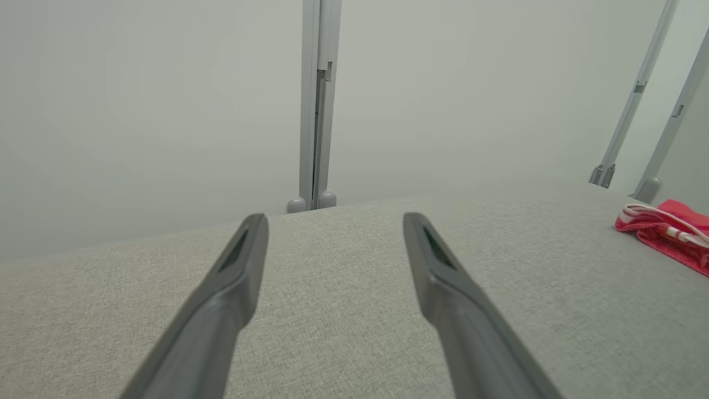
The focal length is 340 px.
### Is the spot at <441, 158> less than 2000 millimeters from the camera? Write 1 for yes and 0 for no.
1

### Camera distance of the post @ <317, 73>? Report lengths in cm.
Around 62.0 centimeters.

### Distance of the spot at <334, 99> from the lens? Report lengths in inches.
25.6 inches from the camera.

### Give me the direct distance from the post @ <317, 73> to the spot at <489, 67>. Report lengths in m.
Straight line: 0.405 meters.

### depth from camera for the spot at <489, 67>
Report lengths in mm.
The spot at <489, 67> sits about 770 millimeters away.

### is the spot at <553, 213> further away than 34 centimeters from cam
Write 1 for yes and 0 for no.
1

